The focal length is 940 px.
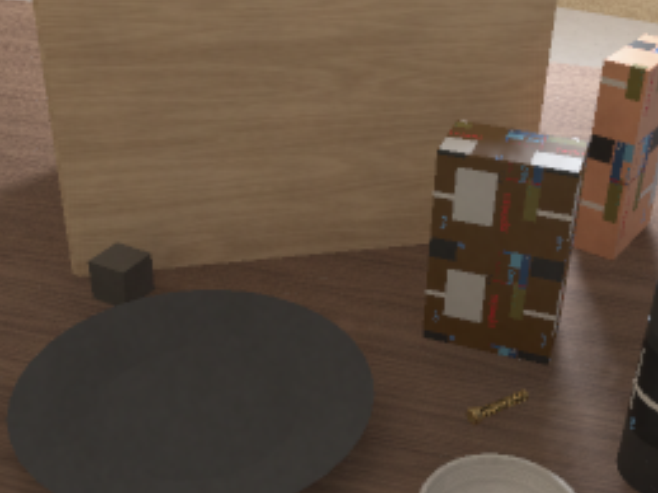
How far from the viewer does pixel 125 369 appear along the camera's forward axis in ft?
2.274

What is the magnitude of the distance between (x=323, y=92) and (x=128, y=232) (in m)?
0.202

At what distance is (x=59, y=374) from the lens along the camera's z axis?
67.0cm

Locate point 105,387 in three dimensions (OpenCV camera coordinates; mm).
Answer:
(-158, 100, 675)

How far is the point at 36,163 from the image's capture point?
99.7 cm

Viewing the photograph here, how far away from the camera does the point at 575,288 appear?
802 mm

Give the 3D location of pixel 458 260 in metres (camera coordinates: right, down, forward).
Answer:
(0.097, 0.010, 0.691)

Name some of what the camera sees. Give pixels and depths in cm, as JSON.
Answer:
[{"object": "plate", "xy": [191, 405], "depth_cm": 66.0}]

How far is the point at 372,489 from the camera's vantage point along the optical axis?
0.596 metres

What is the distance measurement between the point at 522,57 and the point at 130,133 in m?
0.331

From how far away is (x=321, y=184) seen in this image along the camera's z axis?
812 mm

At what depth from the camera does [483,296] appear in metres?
0.698

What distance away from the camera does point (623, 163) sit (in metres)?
0.797
